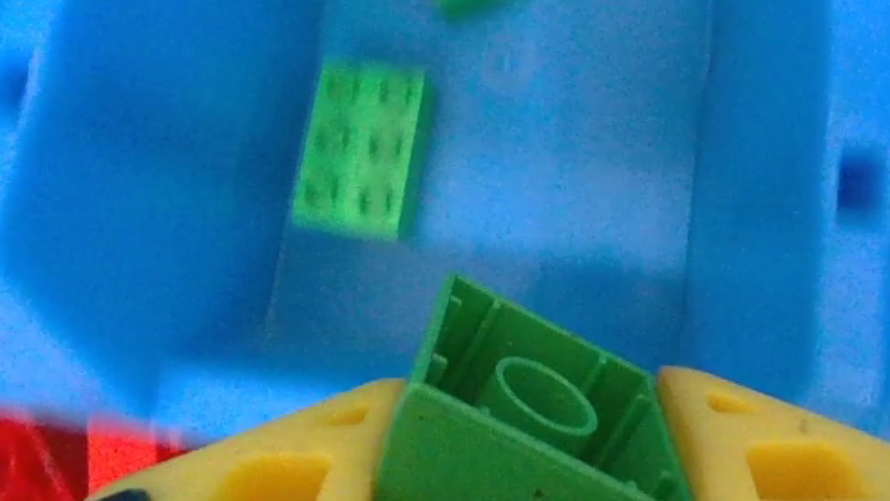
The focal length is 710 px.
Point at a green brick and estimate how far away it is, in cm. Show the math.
Position in the image: (362, 163)
Edges: (348, 232), (377, 66)
Apparent size = √((377 - 348)² + (232 - 66)²) = 169 px
Physical size ≈ 5.0 cm
Depth = focal length × physical size / apparent size = 710 × 5.0 / 169 = 21.0 cm
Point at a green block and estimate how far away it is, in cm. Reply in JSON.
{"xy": [530, 463], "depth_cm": 6.5}
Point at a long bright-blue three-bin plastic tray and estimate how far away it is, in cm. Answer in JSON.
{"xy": [699, 151], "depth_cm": 21.3}
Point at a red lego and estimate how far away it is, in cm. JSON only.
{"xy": [8, 491], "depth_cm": 19.4}
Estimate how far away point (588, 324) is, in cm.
21.2
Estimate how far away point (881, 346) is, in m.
0.10
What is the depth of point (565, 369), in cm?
9.2
